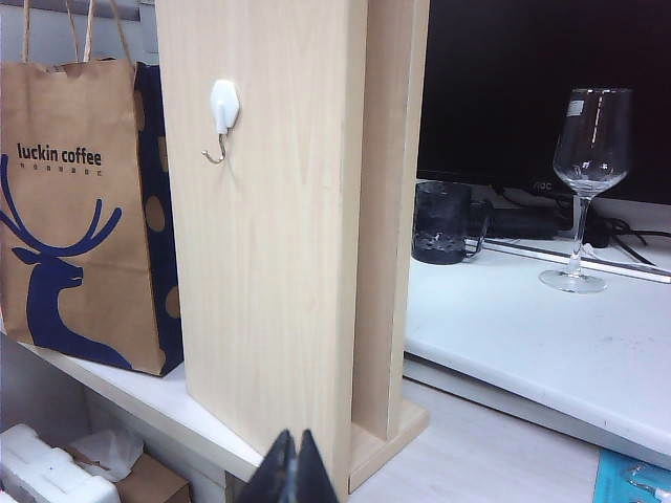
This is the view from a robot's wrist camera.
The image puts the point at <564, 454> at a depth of 38.5 cm.
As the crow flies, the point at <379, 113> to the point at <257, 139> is 8.1 cm.
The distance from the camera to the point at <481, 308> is 51.5 cm.
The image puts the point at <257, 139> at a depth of 31.1 cm.
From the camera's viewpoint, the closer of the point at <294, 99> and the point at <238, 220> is the point at <294, 99>.
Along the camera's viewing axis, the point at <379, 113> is 30.7 cm out.
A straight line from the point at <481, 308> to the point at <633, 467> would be 19.6 cm long.
